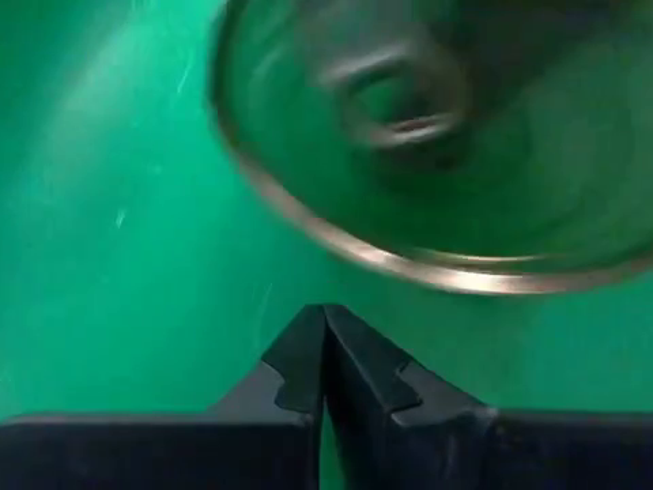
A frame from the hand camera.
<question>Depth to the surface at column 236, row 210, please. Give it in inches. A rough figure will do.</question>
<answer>~5 inches</answer>
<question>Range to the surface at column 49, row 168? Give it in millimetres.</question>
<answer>~124 millimetres</answer>
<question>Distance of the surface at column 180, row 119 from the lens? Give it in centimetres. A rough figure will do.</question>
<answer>~13 centimetres</answer>
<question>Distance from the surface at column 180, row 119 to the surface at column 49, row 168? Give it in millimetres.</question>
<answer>~41 millimetres</answer>
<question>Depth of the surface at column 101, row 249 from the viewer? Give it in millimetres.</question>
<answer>~115 millimetres</answer>
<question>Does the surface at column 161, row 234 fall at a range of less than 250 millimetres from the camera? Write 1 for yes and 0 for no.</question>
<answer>1</answer>
